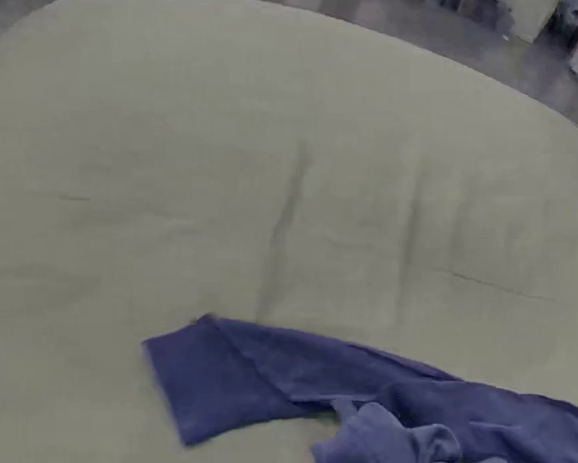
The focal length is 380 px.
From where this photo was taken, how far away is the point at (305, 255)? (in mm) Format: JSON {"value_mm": 368}
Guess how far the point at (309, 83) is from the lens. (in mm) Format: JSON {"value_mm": 633}
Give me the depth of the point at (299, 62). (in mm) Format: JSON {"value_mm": 695}
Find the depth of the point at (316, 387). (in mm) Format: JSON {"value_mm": 274}
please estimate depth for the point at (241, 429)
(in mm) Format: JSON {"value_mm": 249}
